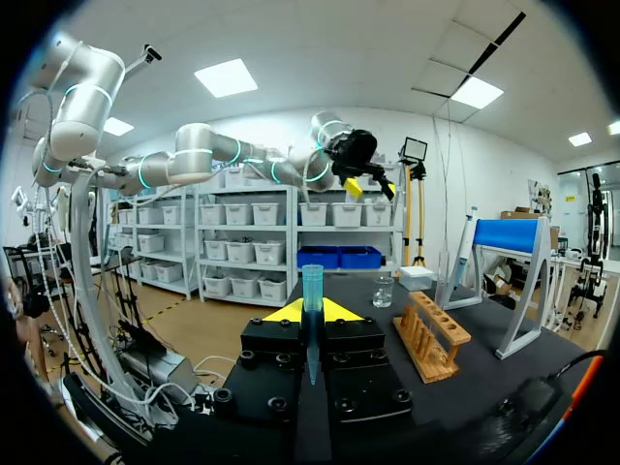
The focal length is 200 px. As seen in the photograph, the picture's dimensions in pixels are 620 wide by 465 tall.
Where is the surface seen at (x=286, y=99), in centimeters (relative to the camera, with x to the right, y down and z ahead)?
(-37.1, -169.5, 234.3)

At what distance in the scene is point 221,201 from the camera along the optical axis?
2.638 metres

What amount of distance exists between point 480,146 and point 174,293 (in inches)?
205.77

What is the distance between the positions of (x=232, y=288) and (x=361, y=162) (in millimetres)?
2298

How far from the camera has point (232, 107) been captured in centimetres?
239.9

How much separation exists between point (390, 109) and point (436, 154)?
3.003ft

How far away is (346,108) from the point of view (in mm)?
2512

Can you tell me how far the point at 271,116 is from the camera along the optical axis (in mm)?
2595

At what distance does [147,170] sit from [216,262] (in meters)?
1.847

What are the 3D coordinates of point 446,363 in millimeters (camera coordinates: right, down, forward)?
(223, 232, 231)

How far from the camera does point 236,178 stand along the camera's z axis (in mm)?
2138

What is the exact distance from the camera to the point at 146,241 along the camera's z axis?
2261 millimetres

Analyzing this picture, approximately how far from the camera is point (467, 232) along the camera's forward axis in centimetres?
43.4

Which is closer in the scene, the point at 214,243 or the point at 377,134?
the point at 214,243

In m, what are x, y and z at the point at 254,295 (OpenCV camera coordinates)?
(-0.691, 0.808, 2.201)

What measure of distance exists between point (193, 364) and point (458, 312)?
160.3cm

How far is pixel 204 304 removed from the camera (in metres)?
2.114

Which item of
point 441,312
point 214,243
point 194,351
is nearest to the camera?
point 441,312

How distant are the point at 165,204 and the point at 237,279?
74.24 inches

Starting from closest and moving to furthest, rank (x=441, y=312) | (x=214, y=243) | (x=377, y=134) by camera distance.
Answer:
(x=441, y=312), (x=214, y=243), (x=377, y=134)

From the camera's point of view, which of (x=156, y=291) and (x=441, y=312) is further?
(x=156, y=291)

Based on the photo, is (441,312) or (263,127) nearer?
(441,312)

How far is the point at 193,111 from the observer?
231.7cm
